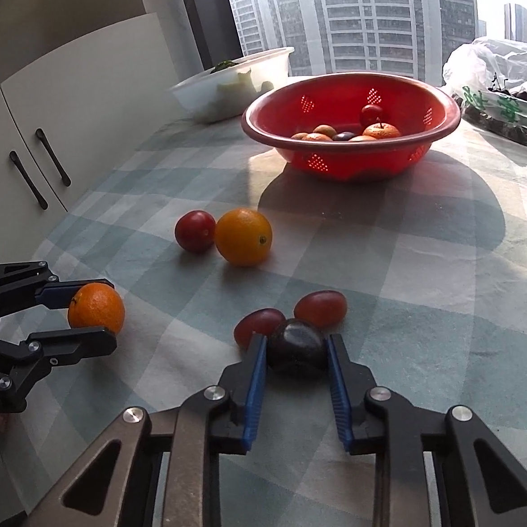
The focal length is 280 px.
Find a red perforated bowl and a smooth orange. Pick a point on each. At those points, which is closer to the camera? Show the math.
Red perforated bowl: pixel (425, 115), depth ≈ 22.1 cm
Smooth orange: pixel (243, 233), depth ≈ 15.8 cm
Comparison: 15.8 < 22.1
Closer to the camera: smooth orange
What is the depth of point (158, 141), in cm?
39.6
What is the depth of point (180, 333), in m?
0.152
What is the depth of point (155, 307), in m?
0.167
